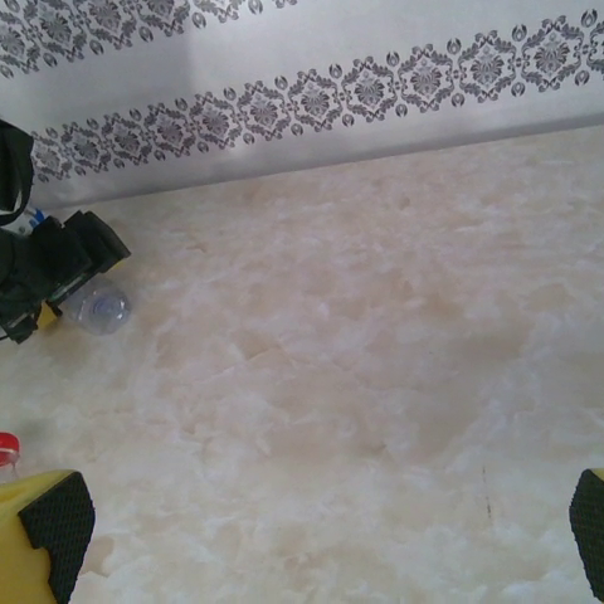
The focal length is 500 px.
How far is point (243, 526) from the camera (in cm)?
33.5
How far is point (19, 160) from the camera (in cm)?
36.4
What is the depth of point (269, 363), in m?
0.416
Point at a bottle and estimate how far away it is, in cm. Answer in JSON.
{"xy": [98, 305], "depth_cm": 47.0}
